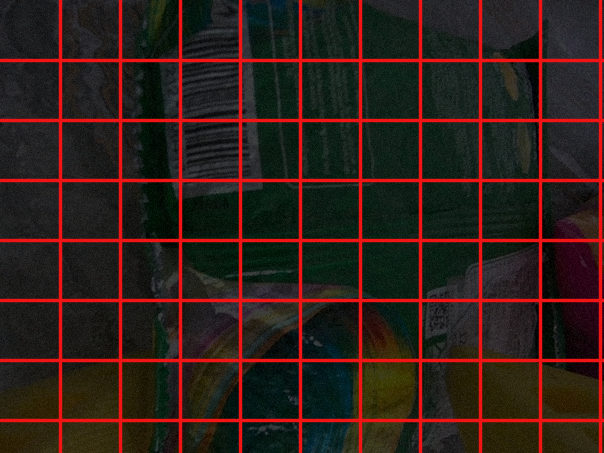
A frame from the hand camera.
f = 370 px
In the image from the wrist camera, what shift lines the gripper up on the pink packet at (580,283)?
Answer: Move 0.088 m to the right and 0.006 m up.
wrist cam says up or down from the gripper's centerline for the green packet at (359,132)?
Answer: The answer is up.
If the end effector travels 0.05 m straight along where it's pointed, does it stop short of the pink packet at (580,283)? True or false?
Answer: false
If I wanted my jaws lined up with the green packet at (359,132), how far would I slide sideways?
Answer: Close to 0.010 m to the right.
